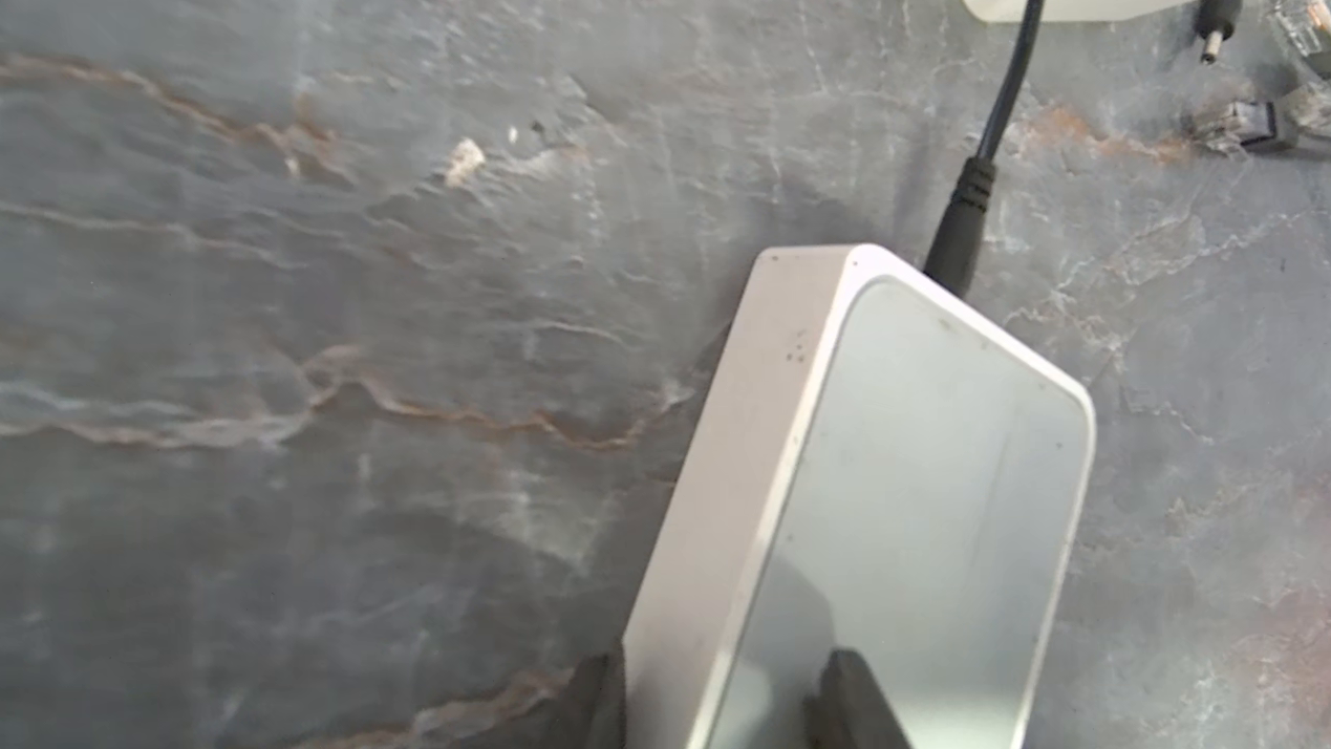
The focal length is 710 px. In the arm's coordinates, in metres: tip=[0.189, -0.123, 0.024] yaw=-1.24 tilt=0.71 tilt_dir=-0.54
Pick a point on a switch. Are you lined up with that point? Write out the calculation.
Switch: at (907, 462)
Going straight down, the gripper lands at: (701, 706)
Offset right in the image ≈ 0.030 m
Offset up in the image ≈ 0.029 m
Image right, in the arm's axes = (cos(yaw), sin(yaw)) = (cos(-1.24), sin(-1.24)) = (0.325, -0.946)
Image up, in the arm's axes = (-sin(yaw), cos(yaw)) = (0.946, 0.325)
Move = offset right × image right + offset up × image up = 0.030 × (0.325, -0.946) + 0.029 × (0.946, 0.325) = (0.037, -0.019) m
Goal = tip + move = (0.189, -0.123) + (0.037, -0.019) = (0.226, -0.142) m
Length of the move = √(0.037² + (-0.019)²) = 0.042 m
Lined up (within 0.02 m)? 0.042 ≥ 0.02, so no
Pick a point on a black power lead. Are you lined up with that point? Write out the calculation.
Black power lead: at (958, 223)
Going straight down, the gripper lands at: (701, 706)
Offset right in the image ≈ 0.054 m
Offset up in the image ≈ 0.062 m
Image right, in the arm's axes = (cos(yaw), sin(yaw)) = (cos(-1.24), sin(-1.24)) = (0.325, -0.946)
Image up, in the arm's axes = (-sin(yaw), cos(yaw)) = (0.946, 0.325)
Move = offset right × image right + offset up × image up = 0.054 × (0.325, -0.946) + 0.062 × (0.946, 0.325) = (0.076, -0.031) m
Goal = tip + move = (0.189, -0.123) + (0.076, -0.031) = (0.265, -0.154) m
Length of the move = √(0.076² + (-0.031)²) = 0.082 m
Lined up (within 0.02 m)? 0.082 ≥ 0.02, so no
